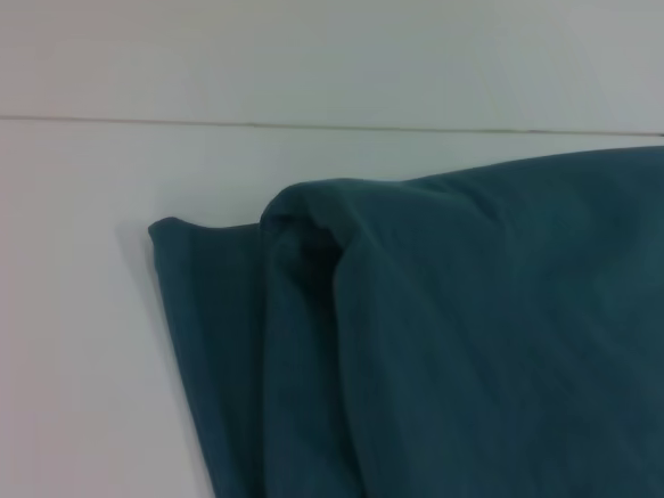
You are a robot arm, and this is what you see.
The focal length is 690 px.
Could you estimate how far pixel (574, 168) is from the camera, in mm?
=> around 393 mm
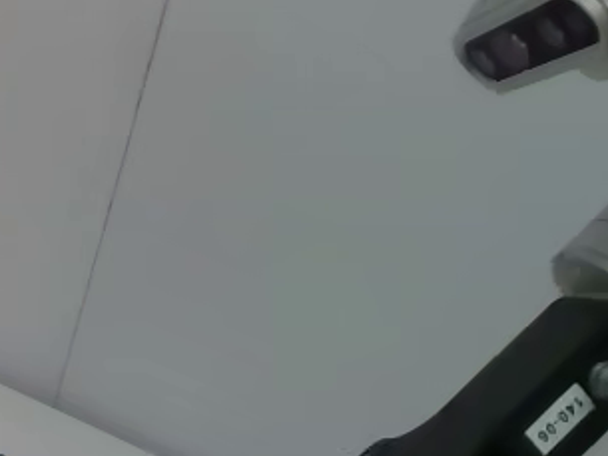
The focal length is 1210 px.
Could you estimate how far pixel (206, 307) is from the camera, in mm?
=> around 901 mm
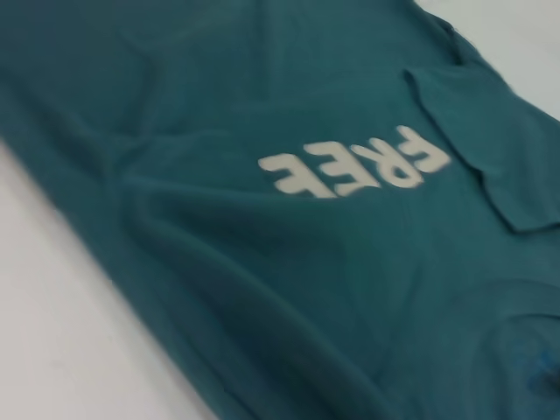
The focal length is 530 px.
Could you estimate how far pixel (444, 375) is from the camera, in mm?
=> around 270 mm
